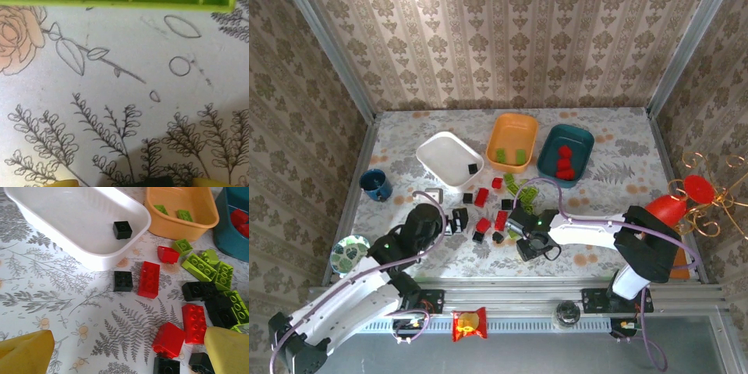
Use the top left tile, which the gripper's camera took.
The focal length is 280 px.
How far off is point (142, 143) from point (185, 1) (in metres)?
0.046

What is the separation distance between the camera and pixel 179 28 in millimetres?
77

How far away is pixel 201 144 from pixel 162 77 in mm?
26

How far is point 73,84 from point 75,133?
16mm

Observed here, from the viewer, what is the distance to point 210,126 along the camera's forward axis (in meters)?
0.086

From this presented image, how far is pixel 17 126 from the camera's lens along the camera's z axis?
0.292 feet

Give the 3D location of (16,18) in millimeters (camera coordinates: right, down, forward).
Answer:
(-31, -21, 78)

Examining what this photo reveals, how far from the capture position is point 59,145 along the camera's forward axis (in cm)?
9.0

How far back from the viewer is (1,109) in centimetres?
8.7

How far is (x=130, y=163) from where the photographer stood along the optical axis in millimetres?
91

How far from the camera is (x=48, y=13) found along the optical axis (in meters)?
0.077

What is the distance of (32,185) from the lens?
9.6 centimetres

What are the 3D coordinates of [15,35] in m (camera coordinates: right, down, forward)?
(-0.031, -0.017, 0.080)

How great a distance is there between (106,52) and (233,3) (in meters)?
0.036

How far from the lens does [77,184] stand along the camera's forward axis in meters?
0.087

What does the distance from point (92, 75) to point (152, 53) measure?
0.019m

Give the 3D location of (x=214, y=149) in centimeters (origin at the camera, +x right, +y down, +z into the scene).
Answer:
(2.9, 1.8, 8.8)

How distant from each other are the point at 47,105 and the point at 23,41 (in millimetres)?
21
